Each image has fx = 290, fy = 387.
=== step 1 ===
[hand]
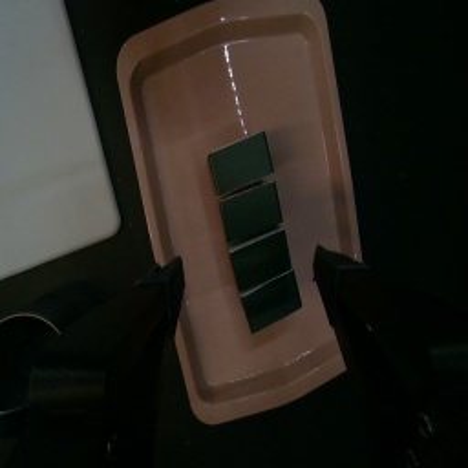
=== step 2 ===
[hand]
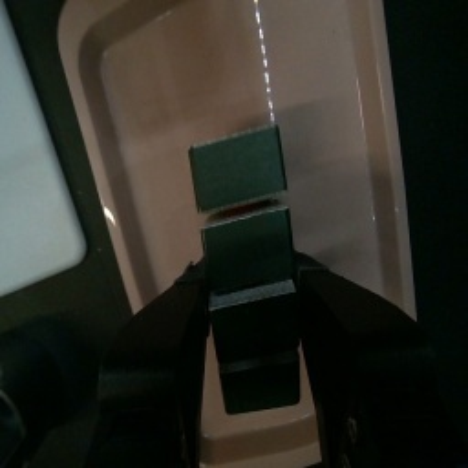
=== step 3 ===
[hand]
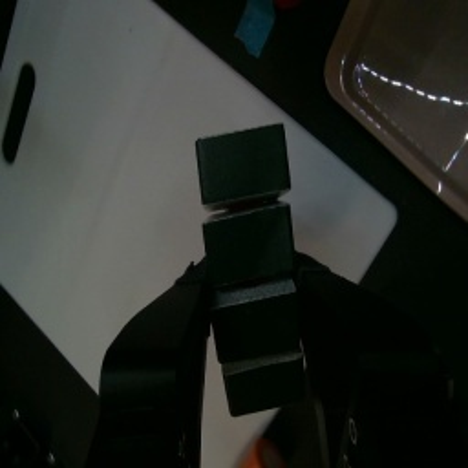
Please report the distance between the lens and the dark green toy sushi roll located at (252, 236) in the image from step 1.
I'd estimate 7.9 in.
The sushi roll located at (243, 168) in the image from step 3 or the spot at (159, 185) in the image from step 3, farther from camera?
The spot at (159, 185) in the image from step 3, by depth.
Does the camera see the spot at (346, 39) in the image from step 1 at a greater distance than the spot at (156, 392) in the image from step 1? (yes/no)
Yes.
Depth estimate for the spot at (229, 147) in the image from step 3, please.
4.2 in, roughly.
